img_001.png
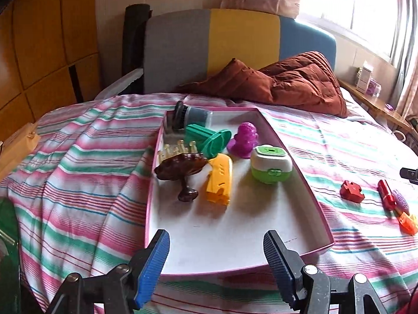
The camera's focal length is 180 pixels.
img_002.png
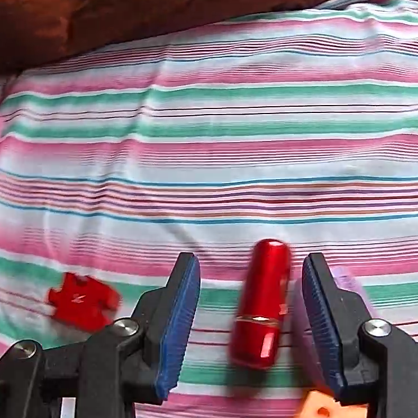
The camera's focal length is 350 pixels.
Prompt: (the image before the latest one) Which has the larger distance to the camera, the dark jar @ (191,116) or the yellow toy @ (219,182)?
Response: The dark jar

